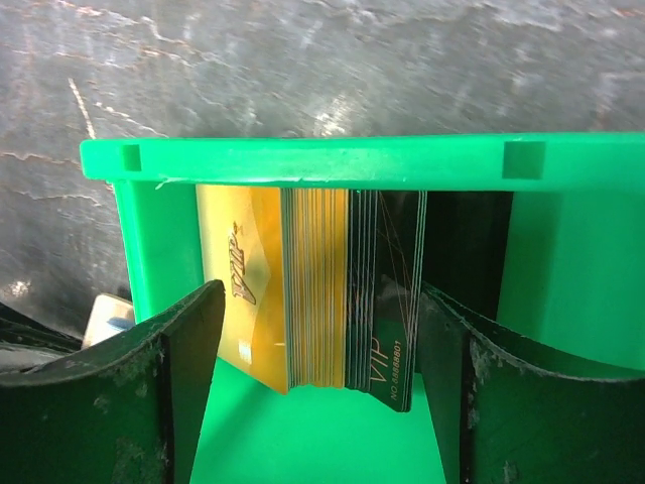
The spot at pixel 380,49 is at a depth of 14.6 cm.
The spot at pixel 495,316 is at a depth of 15.5 cm.
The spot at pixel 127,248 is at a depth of 15.3 cm.
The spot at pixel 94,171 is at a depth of 13.0 cm.
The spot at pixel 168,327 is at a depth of 10.1 cm.
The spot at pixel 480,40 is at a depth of 13.5 cm.
